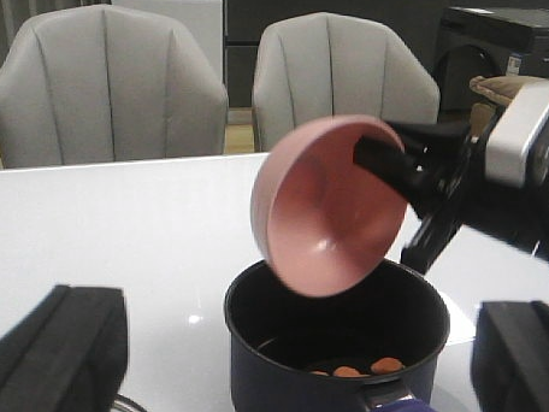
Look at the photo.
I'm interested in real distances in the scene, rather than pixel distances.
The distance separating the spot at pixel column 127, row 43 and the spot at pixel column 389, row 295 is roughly 104.7cm.
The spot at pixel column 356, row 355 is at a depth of 51.7cm.
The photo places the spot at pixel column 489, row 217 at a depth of 38.1cm.
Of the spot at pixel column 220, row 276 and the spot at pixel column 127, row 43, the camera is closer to the spot at pixel column 220, row 276.
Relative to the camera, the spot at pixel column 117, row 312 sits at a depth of 10.7cm.
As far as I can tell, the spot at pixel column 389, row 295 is 49.6cm from the camera.
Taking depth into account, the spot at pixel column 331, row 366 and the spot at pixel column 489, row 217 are 20.0cm apart.
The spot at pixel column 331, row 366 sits 50.3cm from the camera.
